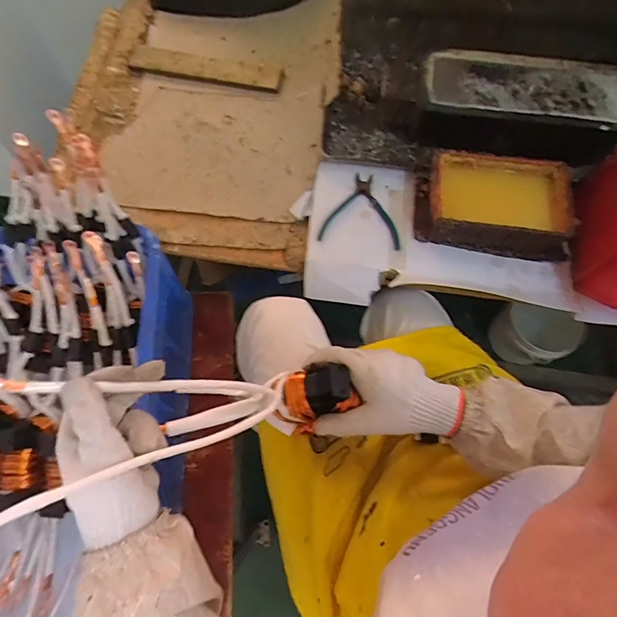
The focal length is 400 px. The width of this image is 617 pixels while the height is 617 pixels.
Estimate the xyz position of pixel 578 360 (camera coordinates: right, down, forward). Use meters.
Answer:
(0.795, 0.154, 1.192)

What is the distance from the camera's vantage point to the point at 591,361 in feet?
3.900

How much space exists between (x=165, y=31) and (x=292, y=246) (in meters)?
0.580

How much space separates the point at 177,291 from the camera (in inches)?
25.96

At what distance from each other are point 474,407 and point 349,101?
58.1 cm

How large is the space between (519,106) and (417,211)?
8.57 inches

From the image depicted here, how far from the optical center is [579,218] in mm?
587

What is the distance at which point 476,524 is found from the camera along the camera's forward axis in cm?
29.7

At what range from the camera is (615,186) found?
1.728ft

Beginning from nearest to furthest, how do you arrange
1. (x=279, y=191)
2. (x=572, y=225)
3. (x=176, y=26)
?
(x=572, y=225)
(x=279, y=191)
(x=176, y=26)

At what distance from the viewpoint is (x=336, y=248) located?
2.073 feet

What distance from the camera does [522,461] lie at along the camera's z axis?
1.242 feet

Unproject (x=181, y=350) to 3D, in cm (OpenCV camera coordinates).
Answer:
(-20.0, 6.6, 63.6)

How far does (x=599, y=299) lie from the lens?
557 millimetres

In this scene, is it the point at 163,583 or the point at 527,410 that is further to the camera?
the point at 527,410

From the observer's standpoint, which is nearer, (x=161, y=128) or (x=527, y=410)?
(x=527, y=410)

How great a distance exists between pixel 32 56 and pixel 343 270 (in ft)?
5.289

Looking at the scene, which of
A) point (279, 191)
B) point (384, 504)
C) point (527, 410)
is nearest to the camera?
point (527, 410)

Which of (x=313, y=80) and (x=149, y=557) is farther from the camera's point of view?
(x=313, y=80)

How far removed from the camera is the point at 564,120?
2.045ft

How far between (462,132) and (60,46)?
1528 mm

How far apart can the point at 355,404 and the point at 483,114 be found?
51.2 cm

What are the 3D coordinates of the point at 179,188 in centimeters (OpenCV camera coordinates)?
(-22.7, -21.0, 70.8)
